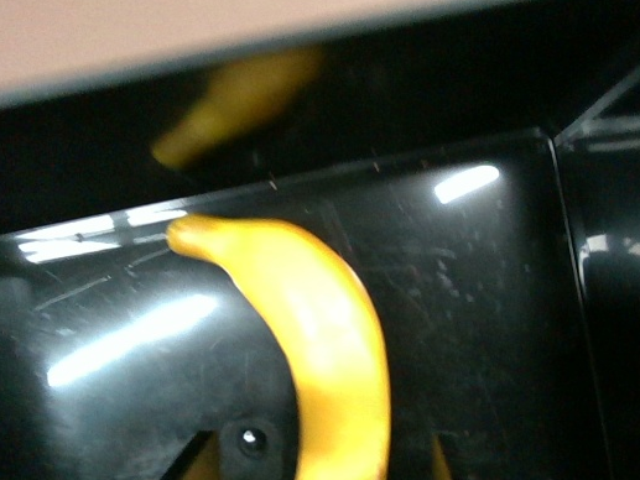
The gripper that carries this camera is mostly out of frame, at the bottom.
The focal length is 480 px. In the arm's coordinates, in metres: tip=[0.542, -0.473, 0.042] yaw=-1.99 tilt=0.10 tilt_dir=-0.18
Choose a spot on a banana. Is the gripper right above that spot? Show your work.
Banana: pixel (303, 288)
Where the gripper would land: (326, 466)
Offset right in the picture ≈ -0.008 m
Offset up in the picture ≈ 0.061 m
Picture right, in the arm's axes = (cos(yaw), sin(yaw)) = (cos(-1.99), sin(-1.99)) = (-0.407, -0.913)
Picture up, in the arm's axes = (-sin(yaw), cos(yaw)) = (0.913, -0.407)
Move = offset right × picture right + offset up × picture up = -0.008 × (-0.407, -0.913) + 0.061 × (0.913, -0.407) = (0.059, -0.018) m
Target = tip + move = (0.542, -0.473) + (0.059, -0.018) = (0.601, -0.491) m
Distance to move = √(0.059² + (-0.018)²) = 0.062 m
Lined up (within 0.02 m)? 0.062 ≥ 0.02, so no
